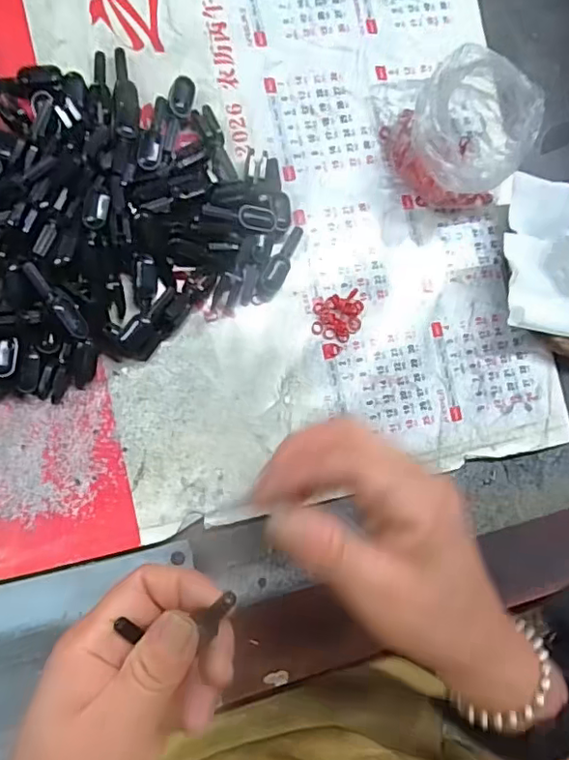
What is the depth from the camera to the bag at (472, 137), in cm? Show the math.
Edge pixels: (521, 71), (412, 194)
Actual size across the view ≈ 9.6 cm
Apparent size = √((521 − 412)² + (194 − 71)²) = 164 px
Focal length ≈ 550 px
Distance from the camera = focal length × actual size / apparent size = 550 × 9.6 / 164 = 32.2 cm
